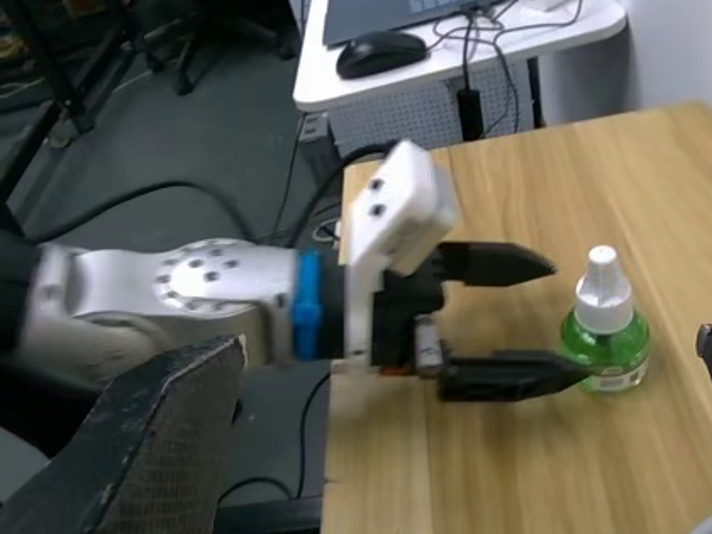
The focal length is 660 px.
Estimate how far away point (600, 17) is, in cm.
72.4
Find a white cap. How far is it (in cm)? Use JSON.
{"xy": [606, 292], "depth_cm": 31.0}
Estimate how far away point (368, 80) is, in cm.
75.0
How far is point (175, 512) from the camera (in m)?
0.075
